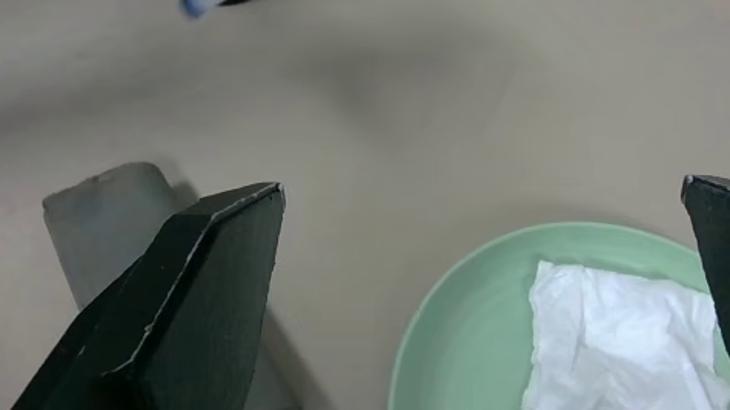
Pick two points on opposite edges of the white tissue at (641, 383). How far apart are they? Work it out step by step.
Physical size ≈ 8.4 cm
Opposite edges: (529, 383), (726, 383)
Size in pixels = 726 − 529 = 197 px
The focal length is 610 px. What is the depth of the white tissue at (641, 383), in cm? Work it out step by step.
Depth = focal length × physical size / size in pixels = 610 × 8.4 / 197 = 26.0 cm
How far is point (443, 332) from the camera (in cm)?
25.7
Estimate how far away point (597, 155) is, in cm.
35.0
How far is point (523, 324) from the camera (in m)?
0.267
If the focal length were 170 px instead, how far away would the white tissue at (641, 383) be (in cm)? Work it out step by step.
Depth = focal length × physical size / size in pixels = 170 × 8.4 / 197 = 7.2 cm
